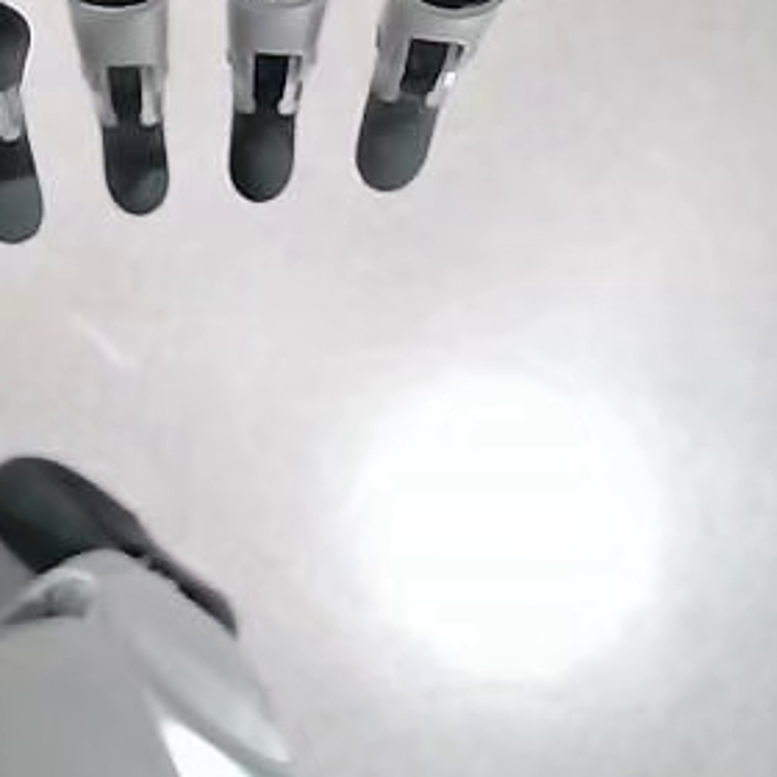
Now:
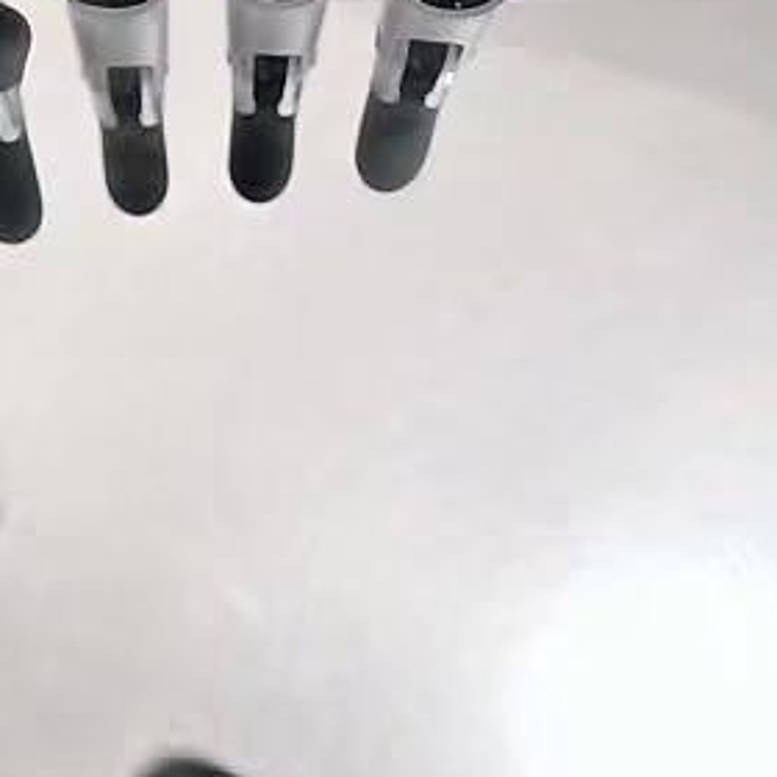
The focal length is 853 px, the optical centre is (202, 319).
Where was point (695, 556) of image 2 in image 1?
[514, 329]
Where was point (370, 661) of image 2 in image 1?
[214, 390]
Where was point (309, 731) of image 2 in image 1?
[150, 442]
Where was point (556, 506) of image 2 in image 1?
[404, 273]
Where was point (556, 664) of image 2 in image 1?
[375, 407]
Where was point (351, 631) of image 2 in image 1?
[200, 363]
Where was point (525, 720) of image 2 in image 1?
[340, 449]
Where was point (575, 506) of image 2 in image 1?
[421, 275]
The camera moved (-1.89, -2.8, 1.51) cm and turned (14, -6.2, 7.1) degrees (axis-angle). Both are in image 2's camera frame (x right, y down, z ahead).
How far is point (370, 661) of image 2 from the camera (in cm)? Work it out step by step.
In image 1: (214, 390)
Lens distortion: small
Corrected for the turn = (214, 390) rotated by (-14, 6.2, -7.1) degrees = (333, 602)
Parallax in y = 602 - 661 = -59 px
Pixels from centre = 602 - 319 = 283 px
Depth = (focal length * move down - pixels from centre * move ahead) / parallax = (853 * (-2.8) - 283 * 1.51) / (-59) = (-2388.4 - 427.33) / (-59) = -2815.73 / (-59) = 47.7 cm
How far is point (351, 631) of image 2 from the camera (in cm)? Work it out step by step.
In image 1: (200, 363)
Lens distortion: small
Corrected for the turn = (200, 363) rotated by (-14, 6.2, -7.1) degrees = (314, 574)
Parallax in y = 574 - 631 = -57 px
Pixels from centre = 574 - 319 = 255 px
Depth = (focal length * move down - pixels from centre * move ahead) / parallax = (853 * (-2.8) - 255 * 1.51) / (-57) = (-2388.4 - 385.05) / (-57) = -2773.45 / (-57) = 48.7 cm
